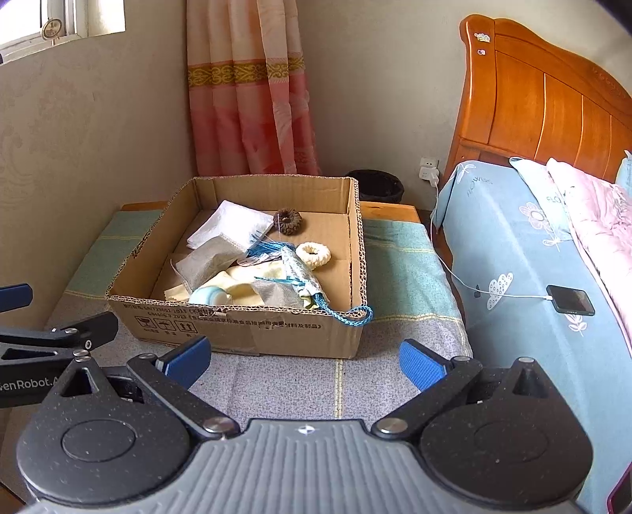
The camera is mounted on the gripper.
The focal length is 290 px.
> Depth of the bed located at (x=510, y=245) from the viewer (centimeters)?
about 62.7 cm
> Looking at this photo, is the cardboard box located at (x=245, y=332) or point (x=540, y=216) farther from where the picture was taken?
point (x=540, y=216)
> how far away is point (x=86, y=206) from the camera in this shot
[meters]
about 0.397 m
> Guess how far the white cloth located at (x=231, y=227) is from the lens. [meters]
about 0.389 m
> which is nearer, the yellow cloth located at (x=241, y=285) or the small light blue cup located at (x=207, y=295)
the small light blue cup
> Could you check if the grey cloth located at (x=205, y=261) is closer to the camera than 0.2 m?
no
